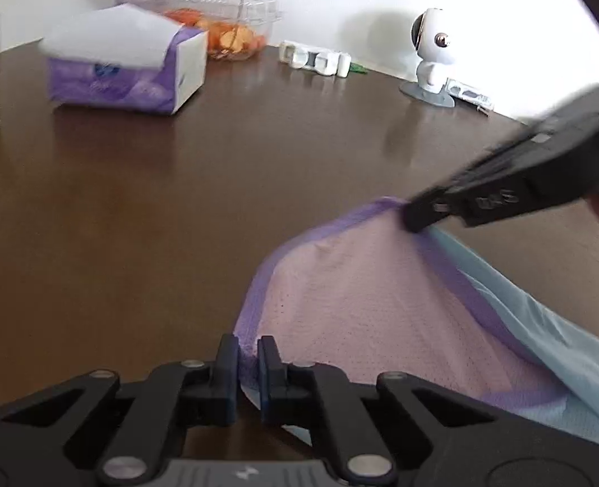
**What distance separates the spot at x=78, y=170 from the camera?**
0.266 m

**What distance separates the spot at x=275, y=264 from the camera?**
0.214 m

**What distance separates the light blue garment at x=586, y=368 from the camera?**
0.177 m

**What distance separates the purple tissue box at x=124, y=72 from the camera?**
0.318 m

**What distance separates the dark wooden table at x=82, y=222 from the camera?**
0.224 m

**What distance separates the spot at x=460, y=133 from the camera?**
0.458 m

